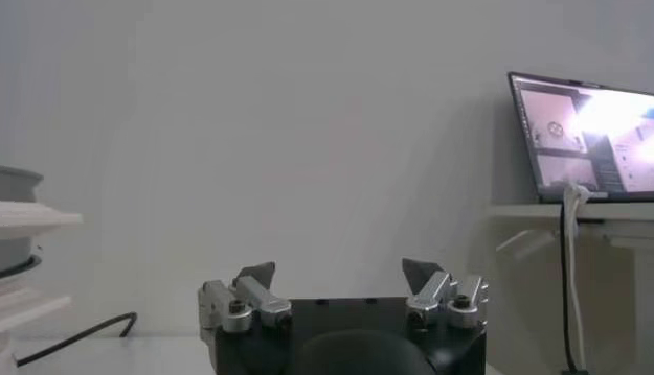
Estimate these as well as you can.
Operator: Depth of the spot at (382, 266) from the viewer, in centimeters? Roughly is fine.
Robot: Close to 61 cm.
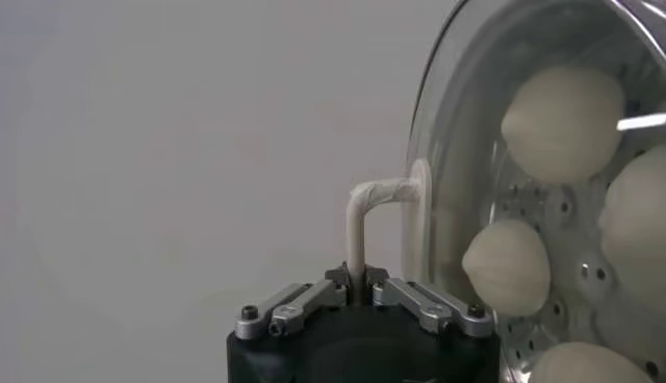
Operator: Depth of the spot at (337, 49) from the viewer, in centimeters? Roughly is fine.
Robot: Close to 51 cm.
